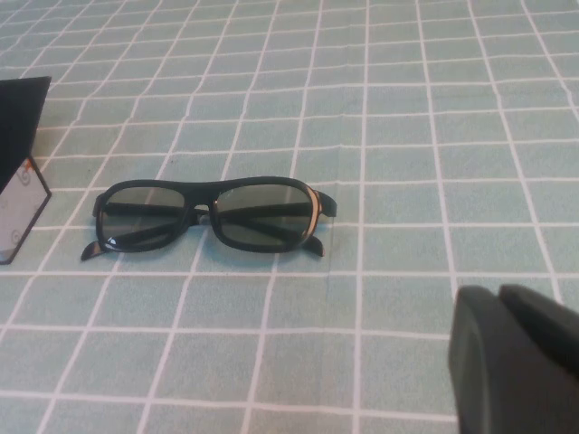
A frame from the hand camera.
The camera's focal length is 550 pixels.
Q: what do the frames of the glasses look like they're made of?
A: probably plastic
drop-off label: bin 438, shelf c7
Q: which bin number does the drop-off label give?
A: bin 438
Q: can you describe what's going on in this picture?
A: a pair of dark-framed glasses with tinted lenses is lying on a pale greenish surface marked with a grid of light lines. part of a black object with a lighter side shows at the left edge, and a dark, blurry shape fills the lower right corner.
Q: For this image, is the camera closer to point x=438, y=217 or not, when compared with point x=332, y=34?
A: Yes.
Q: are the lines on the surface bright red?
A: no, they're pale, close to white
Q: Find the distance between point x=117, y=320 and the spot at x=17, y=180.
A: 135 mm.
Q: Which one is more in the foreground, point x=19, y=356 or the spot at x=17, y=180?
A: Point x=19, y=356.
